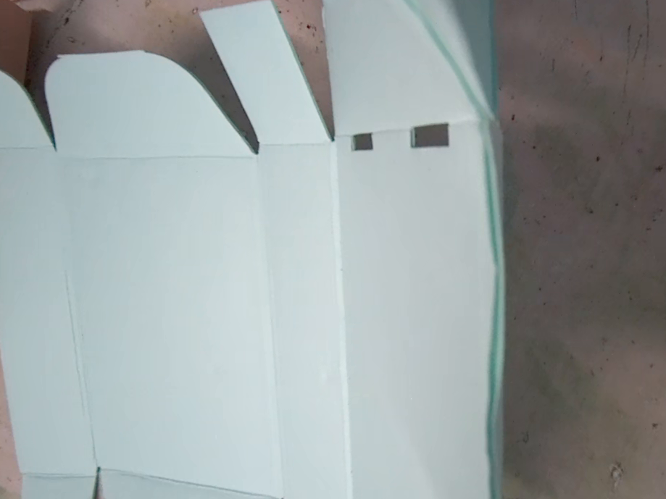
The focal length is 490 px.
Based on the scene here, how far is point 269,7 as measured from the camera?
0.728 feet

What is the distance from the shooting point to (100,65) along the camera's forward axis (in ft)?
0.780

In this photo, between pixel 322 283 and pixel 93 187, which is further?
pixel 93 187

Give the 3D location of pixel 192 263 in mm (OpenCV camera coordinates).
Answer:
(-51, 6, 224)

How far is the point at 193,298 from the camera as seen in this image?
8.86 inches

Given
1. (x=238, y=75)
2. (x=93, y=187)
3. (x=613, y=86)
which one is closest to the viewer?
(x=613, y=86)

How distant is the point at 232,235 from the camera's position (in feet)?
0.697

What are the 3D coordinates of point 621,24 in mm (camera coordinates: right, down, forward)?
(111, -83, 168)

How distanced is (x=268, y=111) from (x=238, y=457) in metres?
0.130

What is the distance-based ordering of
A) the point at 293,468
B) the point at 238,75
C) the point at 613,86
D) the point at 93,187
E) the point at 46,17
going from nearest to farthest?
the point at 613,86 → the point at 293,468 → the point at 238,75 → the point at 93,187 → the point at 46,17

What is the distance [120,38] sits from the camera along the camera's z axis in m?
0.288

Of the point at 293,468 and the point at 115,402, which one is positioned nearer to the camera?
the point at 293,468

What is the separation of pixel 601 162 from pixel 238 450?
0.597ft

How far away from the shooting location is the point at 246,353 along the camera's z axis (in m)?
0.213

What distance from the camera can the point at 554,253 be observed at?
0.178 meters

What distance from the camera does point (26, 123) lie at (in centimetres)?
26.7

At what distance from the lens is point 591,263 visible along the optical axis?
17.1cm

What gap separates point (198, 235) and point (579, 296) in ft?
0.501

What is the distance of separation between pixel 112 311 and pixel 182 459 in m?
0.066

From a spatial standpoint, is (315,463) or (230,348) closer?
(315,463)

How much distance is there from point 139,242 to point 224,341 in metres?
0.054

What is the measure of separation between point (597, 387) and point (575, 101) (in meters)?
0.106

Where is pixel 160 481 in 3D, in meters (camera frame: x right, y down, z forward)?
(-0.070, 0.096, 0.251)
